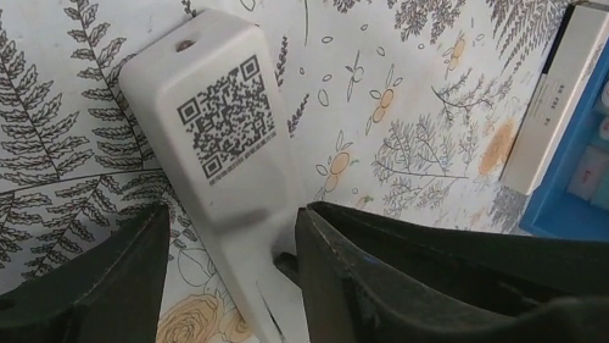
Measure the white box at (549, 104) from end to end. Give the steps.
Real span: about 15.1 cm
Edges: (511, 187), (597, 3)
Span in the image = sqrt((597 - 511)^2 + (187 - 3)^2) = 203 px
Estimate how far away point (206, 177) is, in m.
0.13
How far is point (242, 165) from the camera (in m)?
0.14
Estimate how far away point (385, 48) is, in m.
0.20
